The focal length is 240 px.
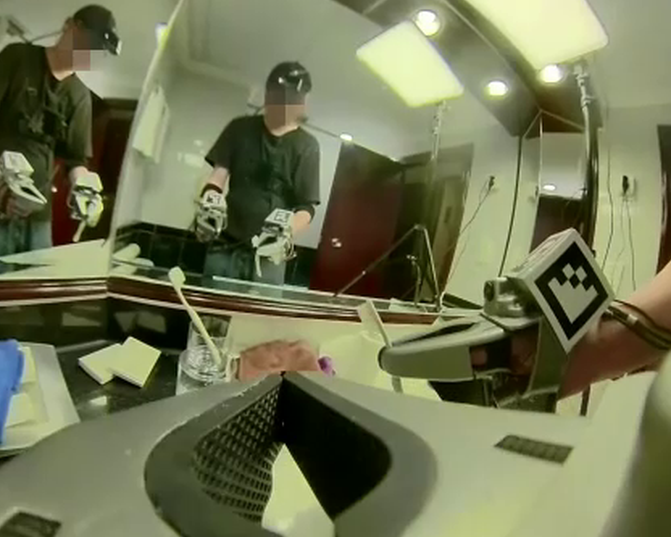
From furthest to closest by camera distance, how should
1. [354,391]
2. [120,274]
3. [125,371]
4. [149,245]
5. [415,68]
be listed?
[149,245]
[415,68]
[120,274]
[125,371]
[354,391]

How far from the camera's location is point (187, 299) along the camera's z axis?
0.379m

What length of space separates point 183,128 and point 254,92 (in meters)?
0.635

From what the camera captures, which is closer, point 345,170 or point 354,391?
point 354,391

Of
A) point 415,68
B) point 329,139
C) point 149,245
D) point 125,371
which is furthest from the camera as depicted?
point 329,139

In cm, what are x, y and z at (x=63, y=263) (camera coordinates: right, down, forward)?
(-40.6, 0.1, 22.6)

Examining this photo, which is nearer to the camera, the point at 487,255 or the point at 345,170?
the point at 487,255

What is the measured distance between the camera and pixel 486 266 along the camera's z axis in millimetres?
1499

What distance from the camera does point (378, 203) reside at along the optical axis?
88.53 inches

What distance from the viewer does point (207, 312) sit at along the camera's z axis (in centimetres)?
40.1

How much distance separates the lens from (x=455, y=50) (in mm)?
822

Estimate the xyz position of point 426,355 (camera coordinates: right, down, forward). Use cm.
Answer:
(7.3, 6.8, 19.0)

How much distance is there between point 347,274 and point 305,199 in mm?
1209

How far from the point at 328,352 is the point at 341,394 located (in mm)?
441

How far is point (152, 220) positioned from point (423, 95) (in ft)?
6.063

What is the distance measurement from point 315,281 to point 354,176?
976mm

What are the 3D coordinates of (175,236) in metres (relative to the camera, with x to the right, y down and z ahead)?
(-1.170, -0.231, 1.521)

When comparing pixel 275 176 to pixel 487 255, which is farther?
pixel 487 255

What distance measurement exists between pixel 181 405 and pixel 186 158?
1.895 meters

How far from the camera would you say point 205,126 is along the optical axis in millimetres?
1442

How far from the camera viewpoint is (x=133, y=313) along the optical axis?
33.7cm

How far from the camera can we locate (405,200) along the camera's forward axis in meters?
2.347

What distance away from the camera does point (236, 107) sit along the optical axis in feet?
4.996
